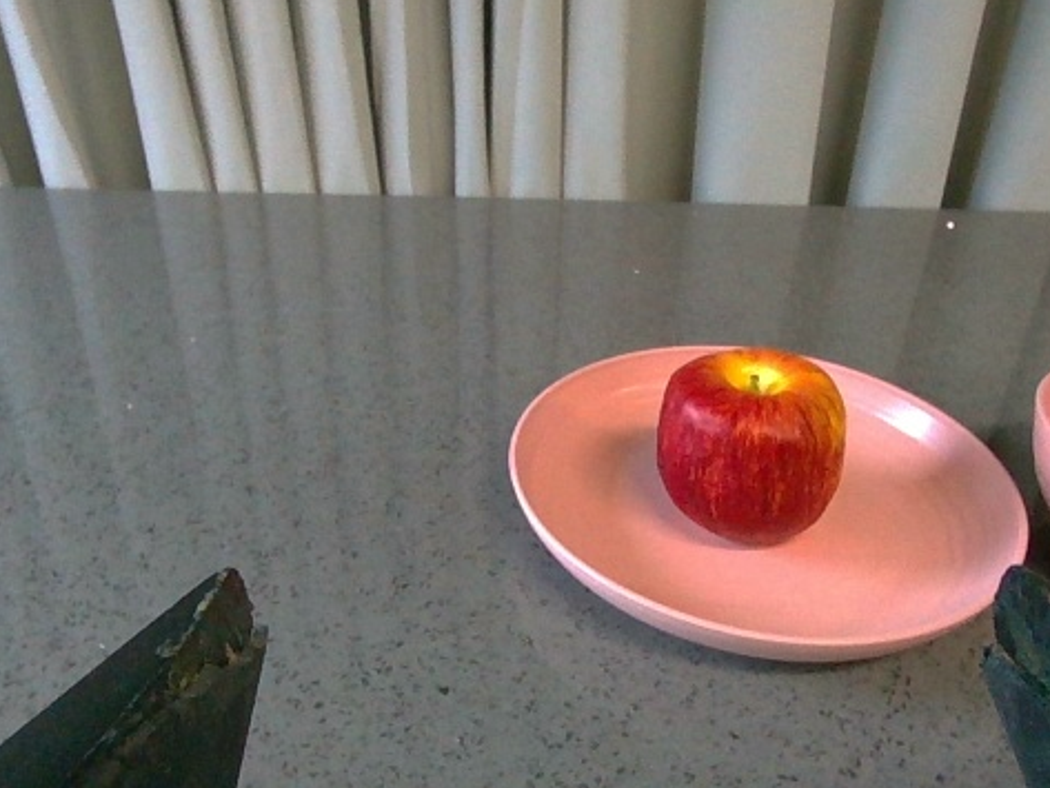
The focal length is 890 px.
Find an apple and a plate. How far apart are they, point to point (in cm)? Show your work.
Apple: pixel (753, 416), depth ≈ 30.3 cm
Plate: pixel (906, 558), depth ≈ 33.2 cm
Difference across the image ≈ 8.5 cm
Depth difference = 33.2 − 30.3 = 2.9 cm
Distance = √(difference across the image² + depth difference²) = √(8.5² + 2.9²) = 9.0 cm
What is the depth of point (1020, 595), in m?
0.092
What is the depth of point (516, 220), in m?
0.685
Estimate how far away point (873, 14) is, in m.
0.678
